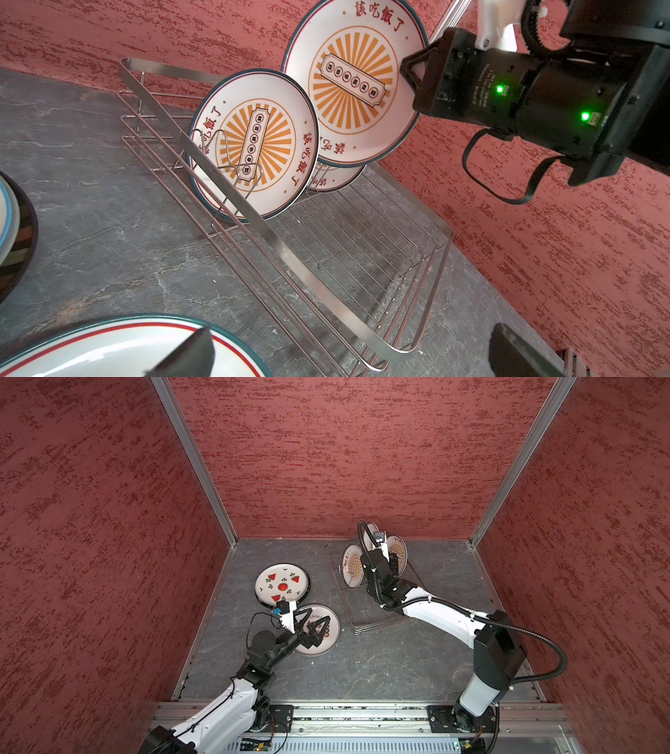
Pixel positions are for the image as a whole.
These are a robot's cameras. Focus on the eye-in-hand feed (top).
left/right + up/down from the gripper's centerline to the red-lettered plate at (x=66, y=365)
Answer in a sentence. Move 7 inches left and 3 inches down to align with the red-lettered plate at (x=66, y=365).
What movement along the gripper's own three axes takes its tips to the white orange-sunburst plate at (x=353, y=77)? Tell me briefly. Estimate: 0 inches right, 2 inches up and 12 inches forward.
How far apart are the jaw tips and the dark-rimmed plate at (x=22, y=245)? Tell me briefly. Roughly 10 inches.
Robot, how far forward along the approach axis is the dish rack at (x=285, y=253) from your fingertips? Tell me briefly. The dish rack at (x=285, y=253): 4 inches.
Lateral offset direction of the dish rack at (x=285, y=253) relative to the TCP: left or right? Tell me briefly. Pretty sure it's left.
what is distance of the red-lettered plate at (x=66, y=365) to the camera
Tell me briefly. Close to 7 inches.
